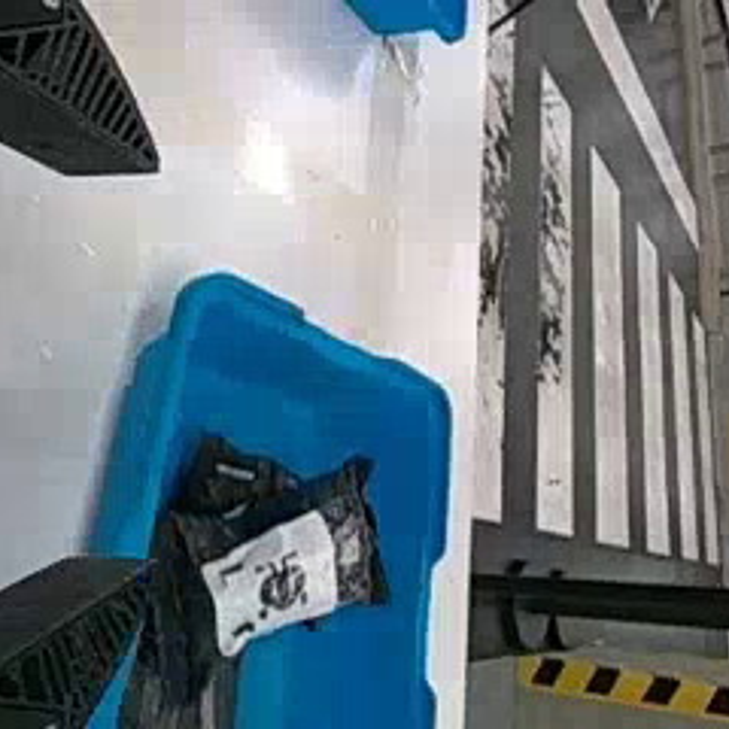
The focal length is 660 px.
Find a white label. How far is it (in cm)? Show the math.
Position in the image: (271, 581)
Edges: (215, 609), (332, 556)
Size in pixels = √((332 - 215)² + (609 - 556)²) = 128 px
True size ≈ 6.3 cm
Distance from the camera = focal length · true size / size in pixels = 660 · 6.3 / 128 = 32.5 cm
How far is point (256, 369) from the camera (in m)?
0.403
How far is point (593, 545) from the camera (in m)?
3.164
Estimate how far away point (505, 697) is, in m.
2.240
